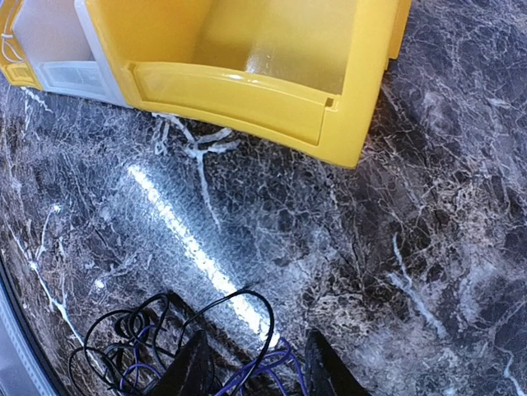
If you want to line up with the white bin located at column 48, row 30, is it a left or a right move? left
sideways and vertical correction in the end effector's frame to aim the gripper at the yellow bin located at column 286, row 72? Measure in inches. right by 0.6 inches, then up by 3.4 inches
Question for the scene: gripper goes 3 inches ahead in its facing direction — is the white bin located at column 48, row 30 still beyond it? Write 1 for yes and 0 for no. 1
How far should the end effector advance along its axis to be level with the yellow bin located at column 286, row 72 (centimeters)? 8.6 centimeters
